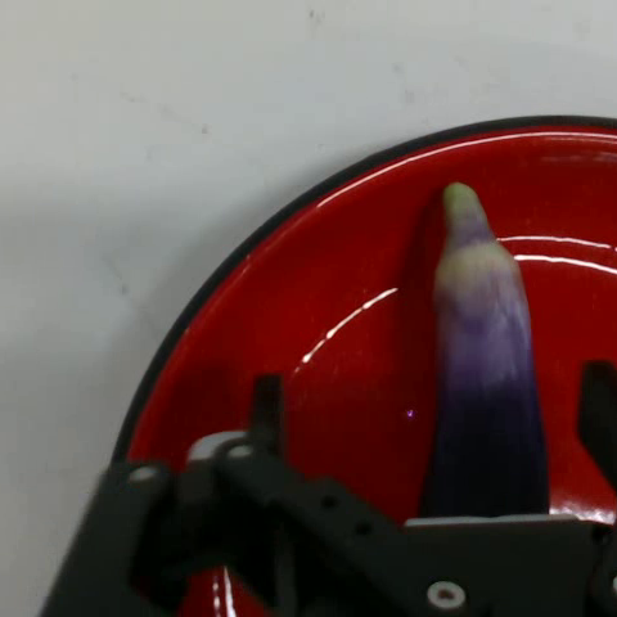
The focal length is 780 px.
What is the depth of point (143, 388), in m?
0.186
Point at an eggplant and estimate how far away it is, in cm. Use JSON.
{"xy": [489, 459], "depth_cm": 18.7}
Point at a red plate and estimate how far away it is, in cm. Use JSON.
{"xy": [600, 205], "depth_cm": 20.8}
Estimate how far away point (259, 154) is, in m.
0.220
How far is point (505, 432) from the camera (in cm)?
18.5
